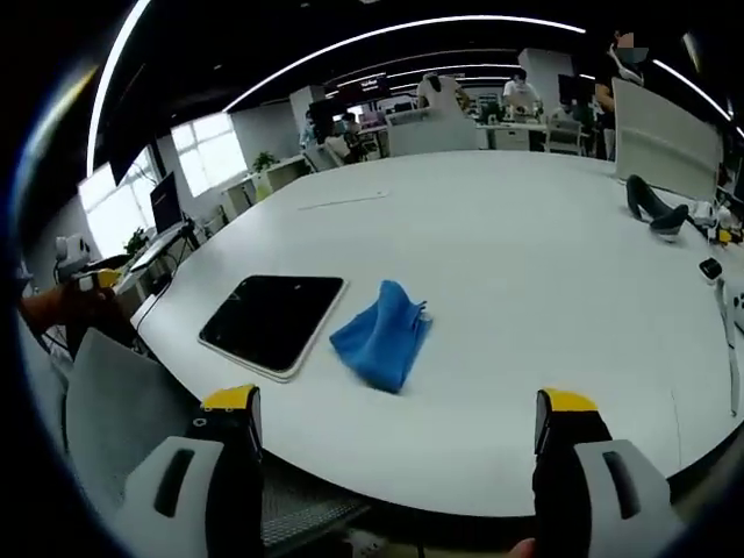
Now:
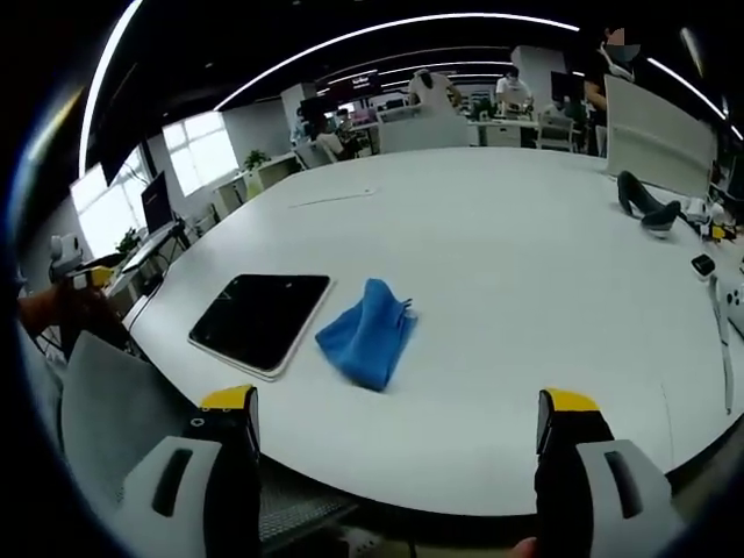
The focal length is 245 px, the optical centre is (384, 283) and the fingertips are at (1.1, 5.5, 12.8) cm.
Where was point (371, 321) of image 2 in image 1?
[386, 323]
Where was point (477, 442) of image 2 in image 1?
[487, 443]
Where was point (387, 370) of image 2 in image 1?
[403, 371]
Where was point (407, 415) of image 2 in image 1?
[421, 417]
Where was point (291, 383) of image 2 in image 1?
[304, 383]
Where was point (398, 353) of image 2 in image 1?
[413, 355]
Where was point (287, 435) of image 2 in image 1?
[299, 435]
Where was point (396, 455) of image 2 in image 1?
[410, 456]
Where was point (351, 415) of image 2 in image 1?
[365, 416]
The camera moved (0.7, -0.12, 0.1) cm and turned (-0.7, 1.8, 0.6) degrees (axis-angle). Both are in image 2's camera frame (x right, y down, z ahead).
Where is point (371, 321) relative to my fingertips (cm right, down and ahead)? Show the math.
Same point in image 1: (386, 323)
Lens distortion: small
With the camera's turn undone = (386, 323) rotated by (0.7, -1.8, -0.6) degrees = (379, 320)
Disparity in x = 379 − 371 = 8 px, too small to triangulate
Estimated depth ≈ 22.5 cm
Right of the camera = (x − centre x) × depth ÷ focal length = (371 − 384) × 22.5 ÷ 245 = -1.2 cm
Down from the camera = (y − centre y) × depth ÷ focal length = (321 − 283) × 22.5 ÷ 245 = 3.5 cm
Offset = (right, down, depth) − fingertips = (-1.2, 3.5, 22.5) − (1.1, 5.5, 12.8) = (-2.3, -2.0, 9.7) cm
Between the fingers? no
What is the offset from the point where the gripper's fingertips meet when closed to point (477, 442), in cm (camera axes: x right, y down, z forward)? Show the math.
Same point in image 1: (487, 443)
Lens distortion: too large to triangulate
Estimated depth ≈ 14.3 cm
Right of the camera ≈ 6.8 cm
Down from the camera ≈ 11.7 cm
Offset = (right, down, depth) − fingertips = (6.8, 11.7, 14.3) − (1.1, 5.5, 12.8) = (5.7, 6.2, 1.5) cm
Between the fingers? no
